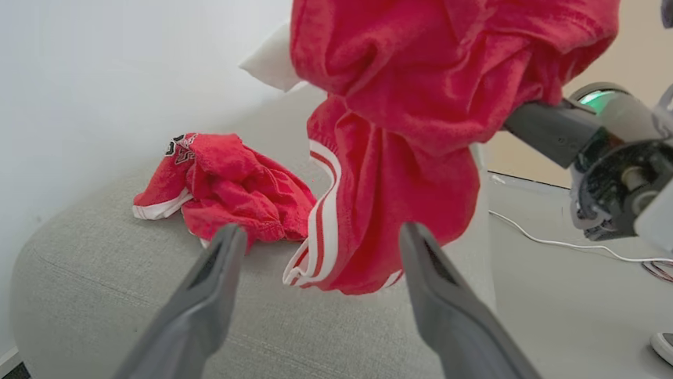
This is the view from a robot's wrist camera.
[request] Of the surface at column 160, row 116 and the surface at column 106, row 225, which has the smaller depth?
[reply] The nearer one is the surface at column 106, row 225.
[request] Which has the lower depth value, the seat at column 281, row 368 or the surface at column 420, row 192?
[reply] Looks like the surface at column 420, row 192.
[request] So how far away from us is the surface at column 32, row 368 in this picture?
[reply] That's 43.3 cm.
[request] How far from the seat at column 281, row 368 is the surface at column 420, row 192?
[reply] Close to 23.2 cm.
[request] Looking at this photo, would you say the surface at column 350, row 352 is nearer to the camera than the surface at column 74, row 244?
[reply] Yes
